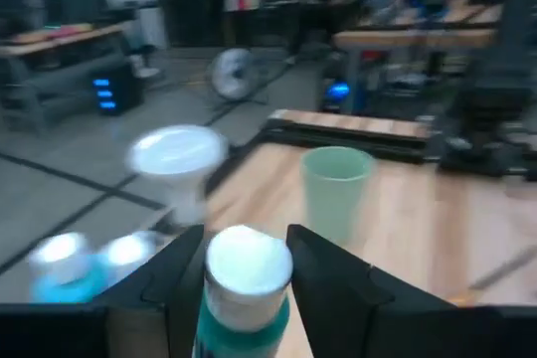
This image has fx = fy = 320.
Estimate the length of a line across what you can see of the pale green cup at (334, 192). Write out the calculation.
Physical span ≈ 6.3 cm
Edge pixels: (304, 184), (359, 200)
Span in pixels = sqrt((359 - 304)^2 + (200 - 184)^2) = 57 px
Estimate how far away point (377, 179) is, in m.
0.53
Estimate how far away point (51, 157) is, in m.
2.78
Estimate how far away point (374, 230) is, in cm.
42.8
